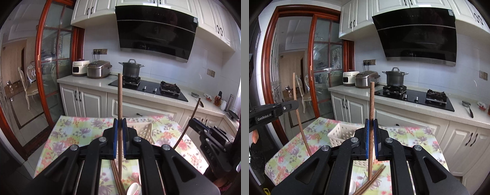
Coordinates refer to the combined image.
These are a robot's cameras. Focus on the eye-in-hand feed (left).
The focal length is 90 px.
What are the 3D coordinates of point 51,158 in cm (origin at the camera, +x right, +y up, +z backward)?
(-29.6, -26.1, -25.5)

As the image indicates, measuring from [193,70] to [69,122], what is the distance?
1.532 metres

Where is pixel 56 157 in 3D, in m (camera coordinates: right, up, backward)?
(-0.277, -0.255, -0.269)

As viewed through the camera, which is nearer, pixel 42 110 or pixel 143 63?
pixel 143 63

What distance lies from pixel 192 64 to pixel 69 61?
6.436ft

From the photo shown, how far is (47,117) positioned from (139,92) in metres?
1.369

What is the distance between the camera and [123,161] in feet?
1.043

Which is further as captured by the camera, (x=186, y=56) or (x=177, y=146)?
(x=186, y=56)

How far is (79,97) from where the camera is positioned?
103.1 centimetres

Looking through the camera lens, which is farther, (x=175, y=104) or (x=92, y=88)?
(x=92, y=88)

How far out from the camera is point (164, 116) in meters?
0.646

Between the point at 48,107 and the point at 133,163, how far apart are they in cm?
143.6

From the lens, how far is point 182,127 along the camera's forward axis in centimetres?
75.4

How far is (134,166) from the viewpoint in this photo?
295 mm

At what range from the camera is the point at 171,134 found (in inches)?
18.55

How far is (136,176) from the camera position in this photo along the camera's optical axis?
0.253 meters

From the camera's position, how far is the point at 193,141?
0.759 meters

